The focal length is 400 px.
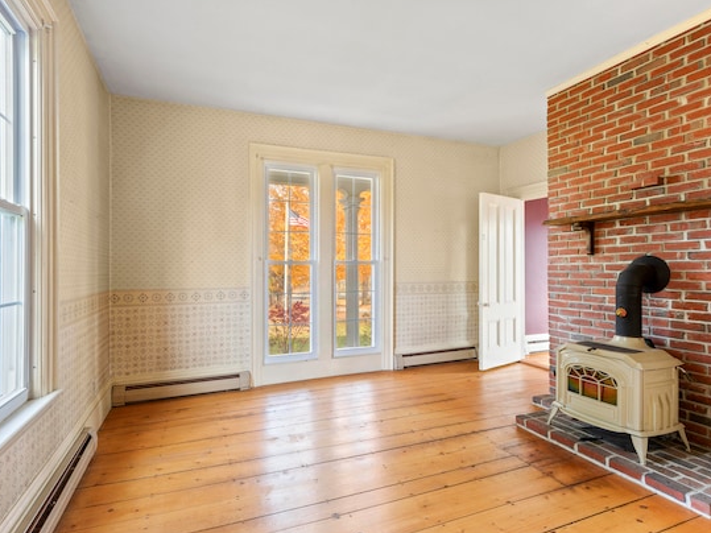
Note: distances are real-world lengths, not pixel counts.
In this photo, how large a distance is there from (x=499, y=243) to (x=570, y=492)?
3171 mm

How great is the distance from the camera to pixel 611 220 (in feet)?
10.4

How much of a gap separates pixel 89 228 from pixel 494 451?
3.20 metres

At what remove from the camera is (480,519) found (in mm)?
1974

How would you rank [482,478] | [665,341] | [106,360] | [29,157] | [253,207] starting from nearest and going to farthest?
1. [29,157]
2. [482,478]
3. [665,341]
4. [106,360]
5. [253,207]

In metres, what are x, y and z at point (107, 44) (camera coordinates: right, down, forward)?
(-1.75, -1.56, 2.76)

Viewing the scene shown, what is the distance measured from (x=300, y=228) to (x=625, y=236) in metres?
2.91

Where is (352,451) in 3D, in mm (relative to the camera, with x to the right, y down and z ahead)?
(-22, 1232, 2653)

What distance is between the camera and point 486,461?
8.41 ft

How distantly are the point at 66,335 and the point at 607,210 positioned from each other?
385 centimetres

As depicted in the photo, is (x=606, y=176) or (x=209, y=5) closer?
(x=209, y=5)

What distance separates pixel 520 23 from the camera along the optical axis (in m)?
2.66

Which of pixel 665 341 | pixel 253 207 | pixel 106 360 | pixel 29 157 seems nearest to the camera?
pixel 29 157

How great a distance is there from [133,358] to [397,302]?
2829 millimetres

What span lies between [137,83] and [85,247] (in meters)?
1.58

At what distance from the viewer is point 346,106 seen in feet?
12.9

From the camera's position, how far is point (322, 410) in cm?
340

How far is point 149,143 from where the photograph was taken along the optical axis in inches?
145

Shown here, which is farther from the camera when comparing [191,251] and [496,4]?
[191,251]

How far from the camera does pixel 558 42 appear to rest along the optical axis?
2.90 metres

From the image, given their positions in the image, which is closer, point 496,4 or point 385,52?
point 496,4

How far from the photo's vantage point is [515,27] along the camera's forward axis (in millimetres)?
2702

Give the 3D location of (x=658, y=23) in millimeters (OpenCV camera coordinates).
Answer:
(1953, -1571, 2688)
